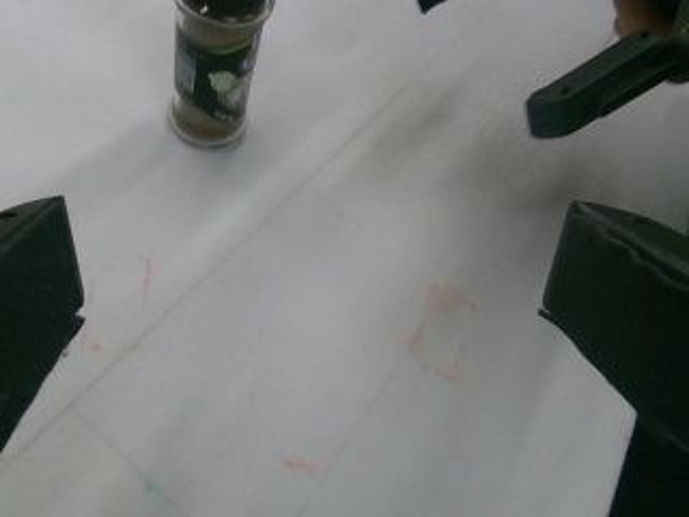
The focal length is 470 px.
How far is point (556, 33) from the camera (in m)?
0.39
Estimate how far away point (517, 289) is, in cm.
24.7
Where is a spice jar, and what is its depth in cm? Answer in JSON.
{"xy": [218, 24], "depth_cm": 18.3}
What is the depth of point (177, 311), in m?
0.20
